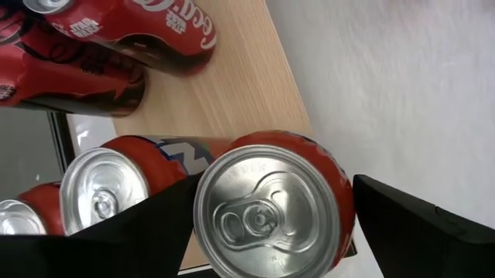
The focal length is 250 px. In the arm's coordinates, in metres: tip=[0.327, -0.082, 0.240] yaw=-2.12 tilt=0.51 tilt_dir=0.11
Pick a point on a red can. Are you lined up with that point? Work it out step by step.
Red can: pixel (270, 208)
Spot straight below the gripper: (273, 185)
Error right in the picture ≈ 0.005 m
Error up in the picture ≈ -0.005 m
Picture right, in the arm's axes = (cos(yaw), sin(yaw)) = (cos(-2.12), sin(-2.12)) = (-0.522, -0.853)
Picture up, in the arm's axes = (-sin(yaw), cos(yaw)) = (0.853, -0.522)
Move = error right * picture right + error up * picture up = 0.005 * (-0.522, -0.853) + (-0.005) * (0.853, -0.522) = (-0.007, -0.002) m
Target = tip + move = (0.327, -0.082) + (-0.007, -0.002) = (0.320, -0.084) m
Distance to move = sqrt((-0.007)^2 + (-0.002)^2) = 0.007 m
Lined up (within 0.02 m)? 0.007 < 0.02, so yes
